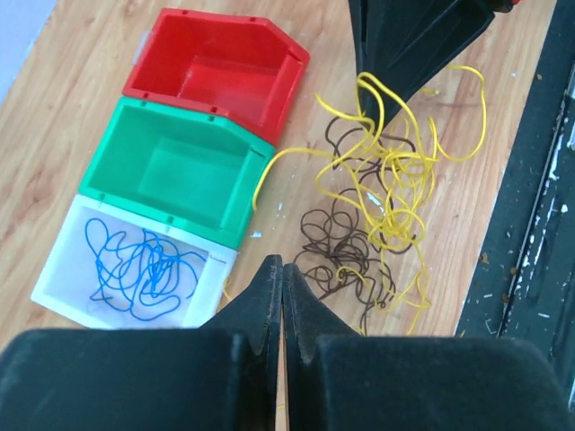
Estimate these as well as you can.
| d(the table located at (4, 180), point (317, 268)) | 0.476 metres |
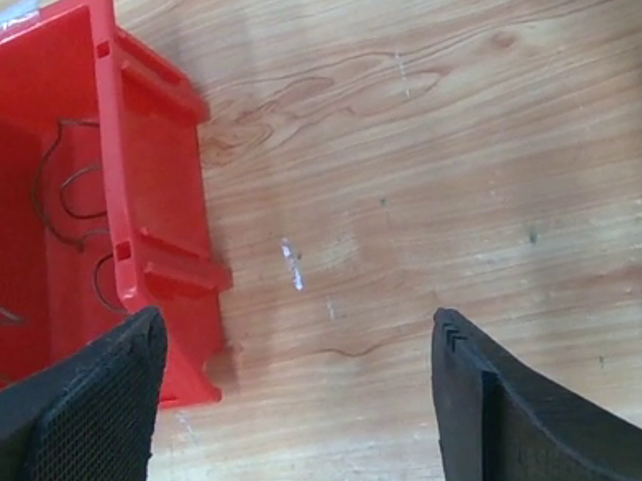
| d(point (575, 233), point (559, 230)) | 0.006 metres |
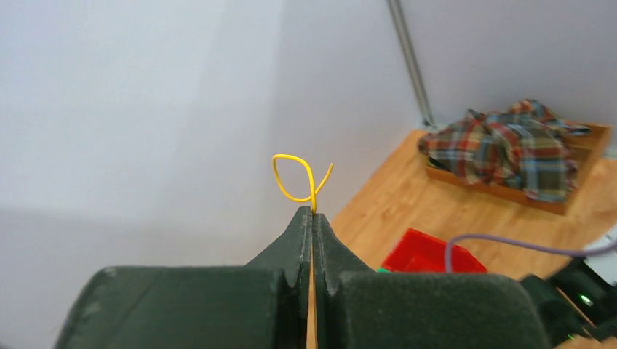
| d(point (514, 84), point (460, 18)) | 0.230 metres |
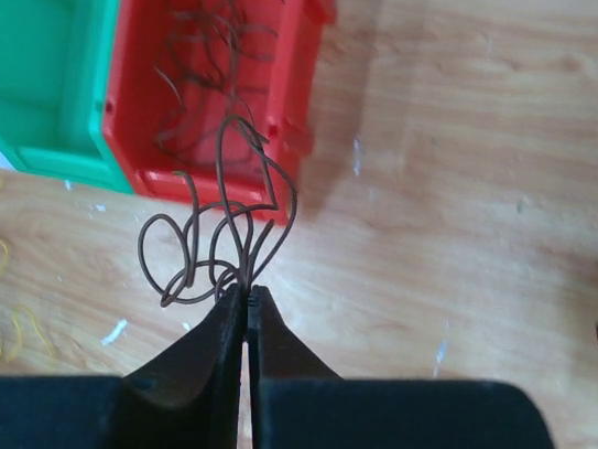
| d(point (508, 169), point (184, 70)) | 0.237 metres |
